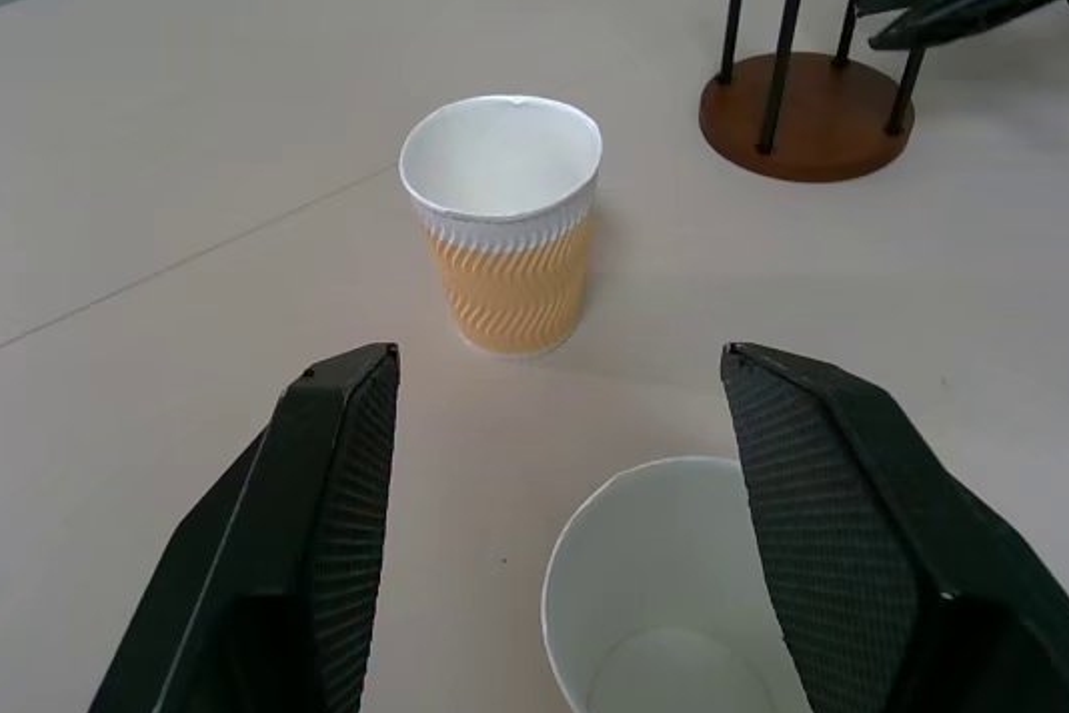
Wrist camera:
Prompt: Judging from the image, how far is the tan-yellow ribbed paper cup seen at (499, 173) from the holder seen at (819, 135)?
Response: roughly 18 cm

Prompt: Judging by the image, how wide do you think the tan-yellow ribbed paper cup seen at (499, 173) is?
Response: roughly 6 cm

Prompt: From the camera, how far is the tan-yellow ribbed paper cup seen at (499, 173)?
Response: roughly 32 cm

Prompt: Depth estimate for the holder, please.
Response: roughly 39 cm

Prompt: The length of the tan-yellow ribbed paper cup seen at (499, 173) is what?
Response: roughly 10 cm

